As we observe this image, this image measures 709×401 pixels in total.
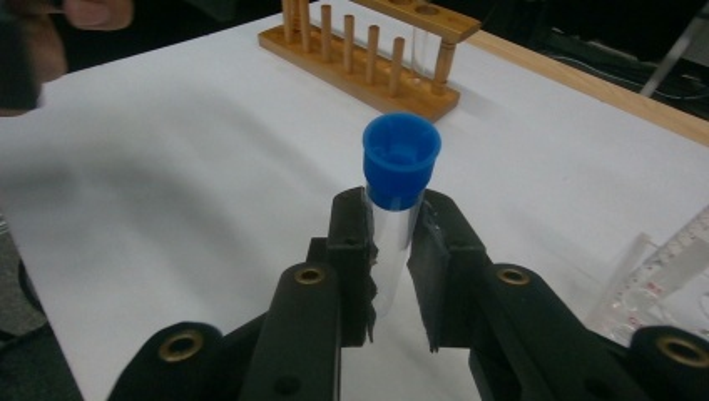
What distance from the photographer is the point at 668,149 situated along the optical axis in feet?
1.125

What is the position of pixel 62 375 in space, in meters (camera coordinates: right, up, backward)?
(-0.208, -0.125, -0.258)

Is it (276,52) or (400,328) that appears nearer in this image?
(400,328)

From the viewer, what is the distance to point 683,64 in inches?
61.55

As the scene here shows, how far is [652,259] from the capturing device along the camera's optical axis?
16.3 cm

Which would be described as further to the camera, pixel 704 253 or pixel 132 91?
pixel 132 91

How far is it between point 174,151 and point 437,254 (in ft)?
0.950

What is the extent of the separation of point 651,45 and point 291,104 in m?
2.085

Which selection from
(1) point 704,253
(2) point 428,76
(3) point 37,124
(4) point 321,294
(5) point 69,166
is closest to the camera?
(4) point 321,294

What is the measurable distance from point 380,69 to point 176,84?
0.214 metres

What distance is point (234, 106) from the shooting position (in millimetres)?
355

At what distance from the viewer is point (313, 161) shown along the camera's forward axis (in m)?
0.309

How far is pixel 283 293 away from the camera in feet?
0.217

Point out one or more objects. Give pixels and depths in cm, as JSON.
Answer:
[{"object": "wooden rack", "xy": [368, 57], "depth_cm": 34.3}]

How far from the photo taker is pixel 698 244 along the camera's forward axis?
0.146 metres

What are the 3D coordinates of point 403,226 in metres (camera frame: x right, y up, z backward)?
(0.012, -0.006, -0.086)

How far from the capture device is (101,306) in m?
0.215

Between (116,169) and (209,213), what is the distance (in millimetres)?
95
